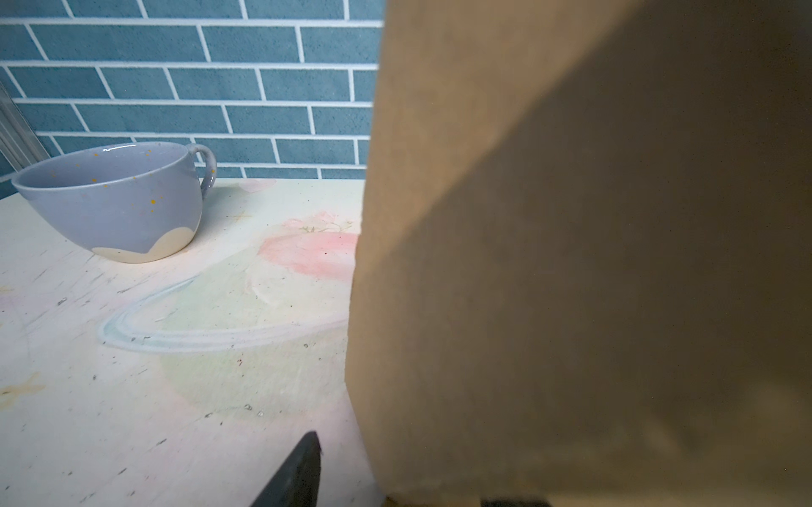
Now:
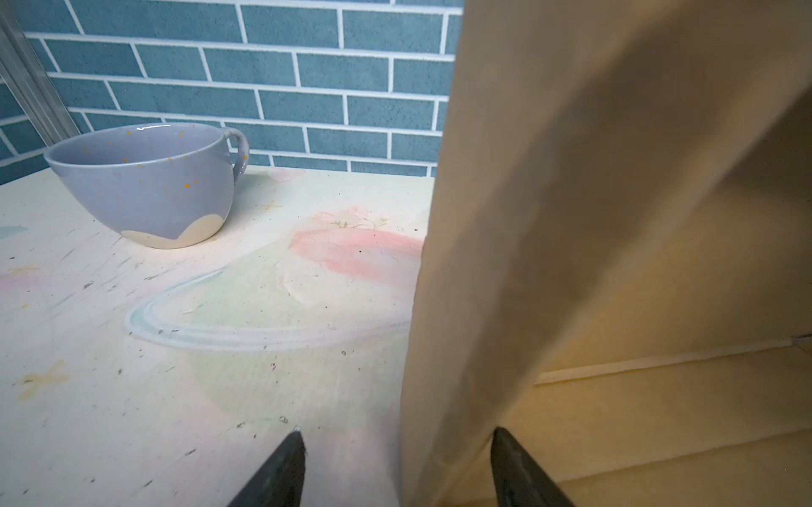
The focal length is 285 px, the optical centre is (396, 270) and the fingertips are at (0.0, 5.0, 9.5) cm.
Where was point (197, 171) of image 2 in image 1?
[163, 187]
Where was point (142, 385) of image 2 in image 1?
[116, 388]
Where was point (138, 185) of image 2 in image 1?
[104, 204]
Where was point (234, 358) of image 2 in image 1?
[203, 357]
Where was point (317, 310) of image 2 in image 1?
[283, 309]
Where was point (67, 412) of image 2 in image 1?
[44, 417]
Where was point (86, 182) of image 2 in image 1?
[54, 204]
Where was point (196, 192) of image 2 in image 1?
[162, 207]
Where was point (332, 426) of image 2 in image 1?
[292, 409]
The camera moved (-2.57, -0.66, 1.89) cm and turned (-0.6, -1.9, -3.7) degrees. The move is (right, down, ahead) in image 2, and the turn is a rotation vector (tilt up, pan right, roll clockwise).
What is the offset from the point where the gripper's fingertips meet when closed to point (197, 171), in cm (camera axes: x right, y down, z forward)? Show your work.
In image 1: (163, 187)
Lens distortion: small
Corrected for the turn = (163, 187) rotated by (0.6, 1.9, 3.7) degrees = (183, 172)
Parallax in x = 183 - 197 = -14 px
Pixels from centre = 183 - 396 = -213 px
Depth = (focal length · move right - pixels from centre · move ahead) / parallax = (285 · (-2.57) - (-213) · 1.89) / (-14) = (-732.45 - (-402.57)) / (-14) = -329.88 / (-14) = 23.6 cm
Right of the camera ≈ -16.5 cm
Down from the camera ≈ -7.7 cm
Offset = (right, down, depth) - fingertips = (-16.5, -7.7, 23.6) - (0.0, 5.0, 9.5) = (-16.5, -12.7, 14.1) cm
Between the fingers? no
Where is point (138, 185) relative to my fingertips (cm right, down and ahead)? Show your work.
In image 1: (104, 204)
Lens distortion: small
Corrected for the turn = (104, 204) rotated by (0.6, 1.9, 3.7) degrees = (127, 185)
Parallax in x = 127 - 138 = -11 px
Pixels from centre = 127 - 396 = -269 px
Depth = (focal length · move right - pixels from centre · move ahead) / parallax = (285 · (-2.57) - (-269) · 1.89) / (-11) = (-732.45 - (-508.41)) / (-11) = -224.04 / (-11) = 20.4 cm
Right of the camera ≈ -18.5 cm
Down from the camera ≈ -5.8 cm
Offset = (right, down, depth) - fingertips = (-18.5, -5.8, 20.4) - (0.0, 5.0, 9.5) = (-18.5, -10.8, 10.9) cm
Between the fingers? no
